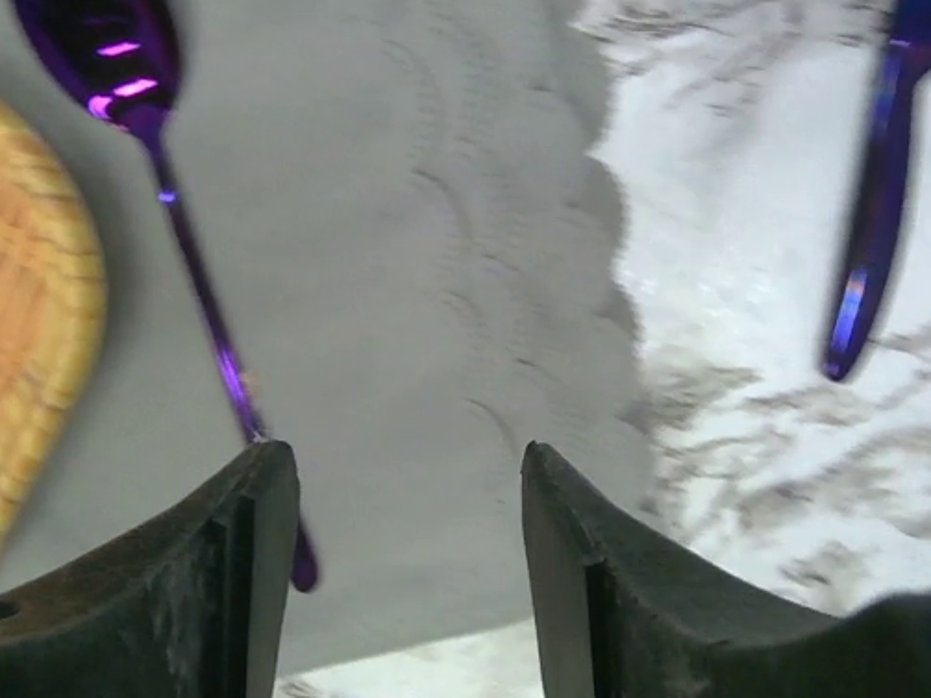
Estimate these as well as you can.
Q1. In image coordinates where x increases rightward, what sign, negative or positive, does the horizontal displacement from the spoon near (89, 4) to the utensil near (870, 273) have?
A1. positive

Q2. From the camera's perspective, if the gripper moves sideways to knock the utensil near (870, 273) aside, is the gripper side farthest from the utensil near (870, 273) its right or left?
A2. left

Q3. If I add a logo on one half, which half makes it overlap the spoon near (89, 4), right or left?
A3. left

